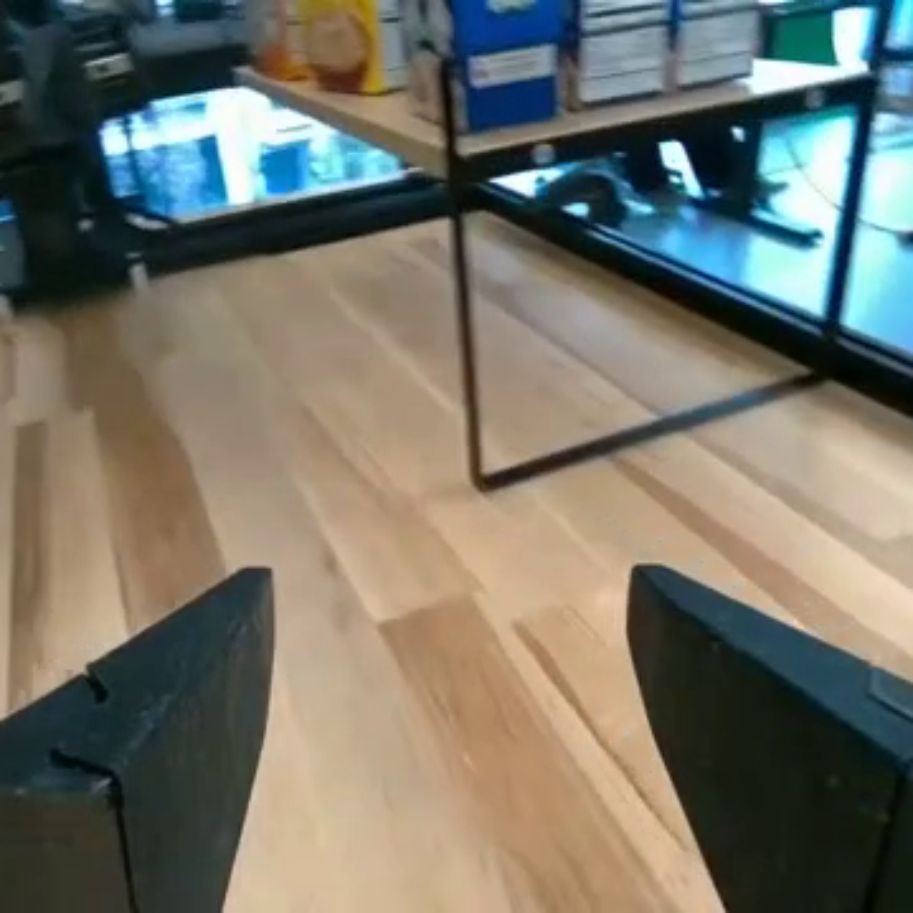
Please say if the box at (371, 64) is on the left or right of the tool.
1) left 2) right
1
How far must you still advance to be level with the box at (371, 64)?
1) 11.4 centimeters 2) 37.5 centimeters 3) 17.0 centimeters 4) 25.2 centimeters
2
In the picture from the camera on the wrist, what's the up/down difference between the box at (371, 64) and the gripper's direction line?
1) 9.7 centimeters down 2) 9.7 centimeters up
2
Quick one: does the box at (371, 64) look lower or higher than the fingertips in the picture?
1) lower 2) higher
2
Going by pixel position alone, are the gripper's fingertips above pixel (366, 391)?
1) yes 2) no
2
